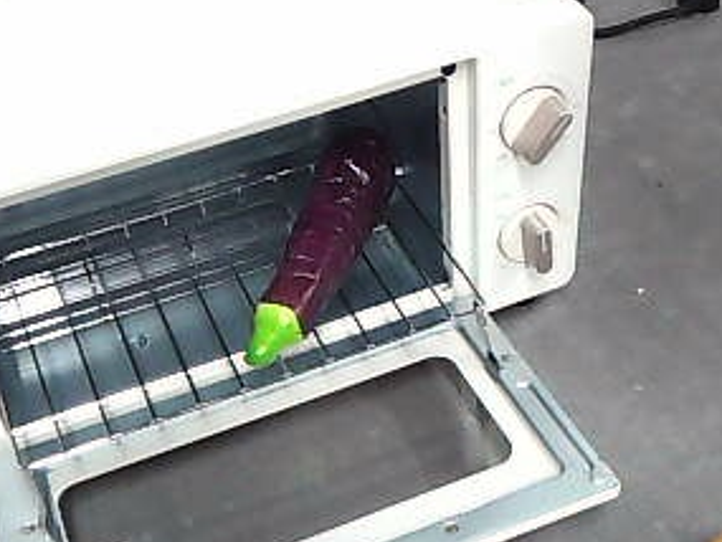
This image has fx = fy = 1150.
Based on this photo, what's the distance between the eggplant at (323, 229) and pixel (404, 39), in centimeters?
I'd say 11.3 centimeters.
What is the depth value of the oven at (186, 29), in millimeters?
I'd say 583 millimeters.
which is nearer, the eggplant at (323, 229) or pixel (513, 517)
Pixel (513, 517), by the look of it.
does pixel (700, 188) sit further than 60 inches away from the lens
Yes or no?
No
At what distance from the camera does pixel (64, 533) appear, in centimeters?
It's about 55.2 centimeters away.
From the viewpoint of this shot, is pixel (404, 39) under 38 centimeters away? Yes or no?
No
